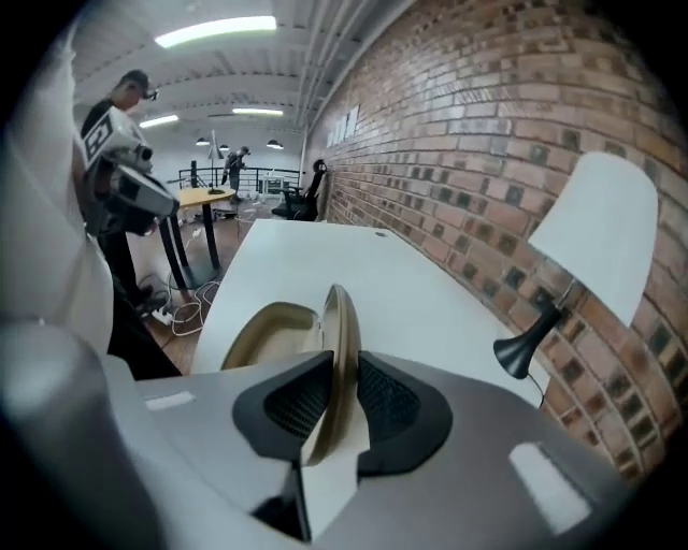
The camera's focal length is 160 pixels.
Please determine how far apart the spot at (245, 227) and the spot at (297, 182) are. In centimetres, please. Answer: Approx. 236.9 centimetres
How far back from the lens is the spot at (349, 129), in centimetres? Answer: Approx. 121.2 centimetres
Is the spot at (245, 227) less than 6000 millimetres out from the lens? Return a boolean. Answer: True
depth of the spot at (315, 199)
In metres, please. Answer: Approx. 2.028 metres
